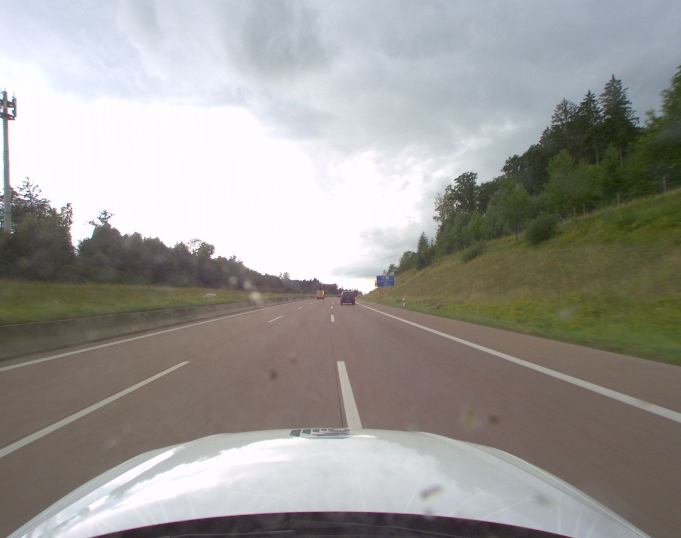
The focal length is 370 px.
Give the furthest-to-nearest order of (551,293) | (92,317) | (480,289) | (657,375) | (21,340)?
(480,289)
(551,293)
(92,317)
(21,340)
(657,375)

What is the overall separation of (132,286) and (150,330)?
60864mm

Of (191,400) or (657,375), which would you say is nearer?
(191,400)

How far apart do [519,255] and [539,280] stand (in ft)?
41.7

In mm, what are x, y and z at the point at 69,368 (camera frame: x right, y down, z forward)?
(-5700, 2065, 7171)

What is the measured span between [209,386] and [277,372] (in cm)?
146

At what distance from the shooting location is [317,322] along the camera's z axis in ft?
61.5

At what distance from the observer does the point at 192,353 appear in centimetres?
910

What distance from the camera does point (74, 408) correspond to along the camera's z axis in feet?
14.9

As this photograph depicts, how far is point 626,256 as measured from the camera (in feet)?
71.6

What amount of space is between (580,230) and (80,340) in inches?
1454

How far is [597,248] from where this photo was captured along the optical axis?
1041 inches

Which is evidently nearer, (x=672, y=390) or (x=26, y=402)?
(x=26, y=402)

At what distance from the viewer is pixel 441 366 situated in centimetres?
754

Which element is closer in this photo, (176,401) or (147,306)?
(176,401)

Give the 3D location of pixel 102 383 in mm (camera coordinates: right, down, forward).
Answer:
(-4137, 1959, 5930)

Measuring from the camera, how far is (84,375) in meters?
6.47

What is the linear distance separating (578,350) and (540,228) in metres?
32.2

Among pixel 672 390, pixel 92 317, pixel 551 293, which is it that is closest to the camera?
pixel 672 390

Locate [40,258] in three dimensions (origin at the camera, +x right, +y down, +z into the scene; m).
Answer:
(-47.52, -1.64, 54.58)

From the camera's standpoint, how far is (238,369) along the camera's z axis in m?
7.17

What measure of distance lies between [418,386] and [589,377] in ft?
10.3

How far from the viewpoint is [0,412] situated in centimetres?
436
